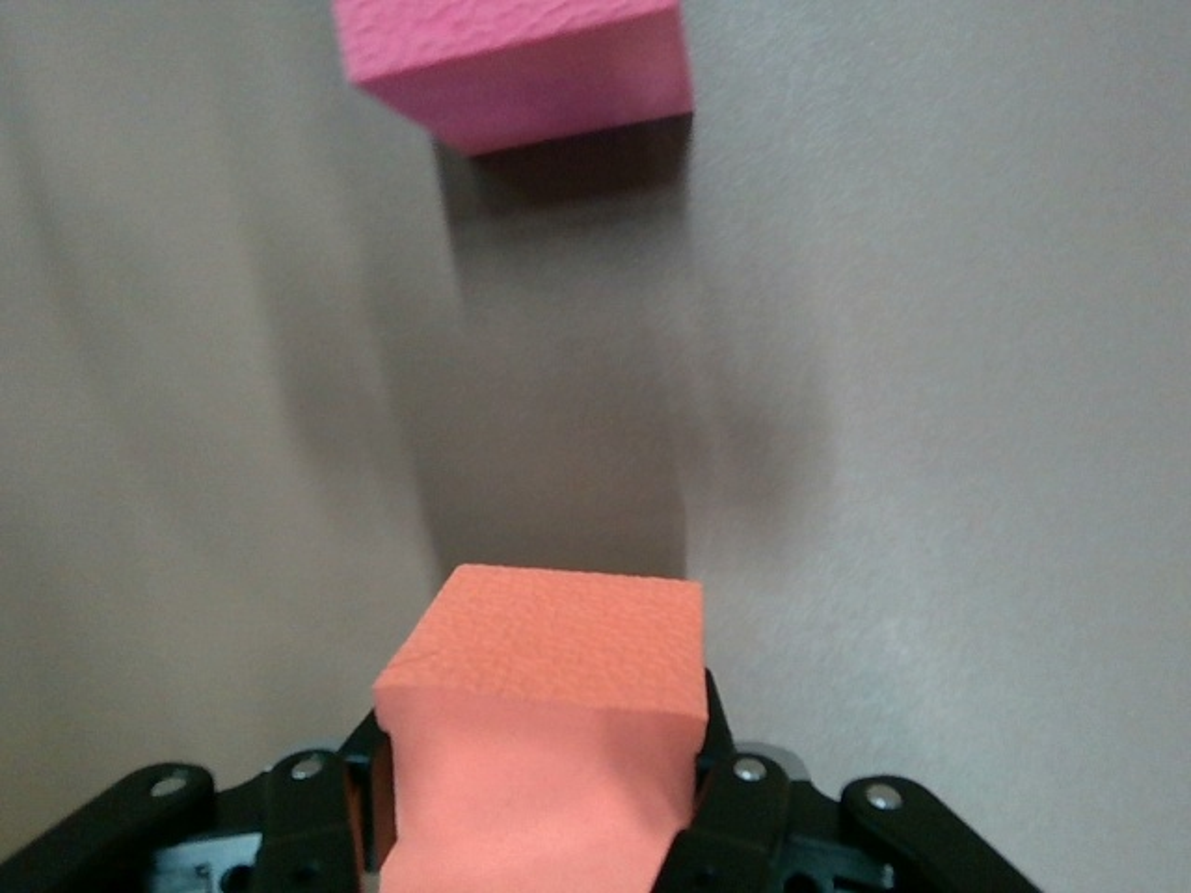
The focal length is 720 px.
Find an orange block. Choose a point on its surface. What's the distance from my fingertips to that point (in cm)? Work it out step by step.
Where the fingertips would meet: at (556, 727), depth: about 16.4 cm
Orange block: at (544, 696), depth: about 12.1 cm
Forward = object depth - fingertip depth = 12.1 - 16.4 = -4.3 cm
Right of the fingertips: about 0.1 cm
Down from the fingertips: about -2.2 cm
Total distance = sqrt(forward^2 + right^2 + down^2) = sqrt((-4.3)^2 + 0.1^2 + (-2.2)^2) = 4.8 cm
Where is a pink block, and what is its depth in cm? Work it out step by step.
Position in the image: (494, 73)
Edge pixels: (348, 77), (689, 77)
Span in the image = 689 - 348 = 341 px
Physical span: about 6.9 cm
Depth = focal length * physical span / span in the image = 720 * 6.9 / 341 = 14.6 cm
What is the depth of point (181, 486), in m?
0.216
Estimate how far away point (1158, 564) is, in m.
0.174
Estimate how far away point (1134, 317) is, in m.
0.166
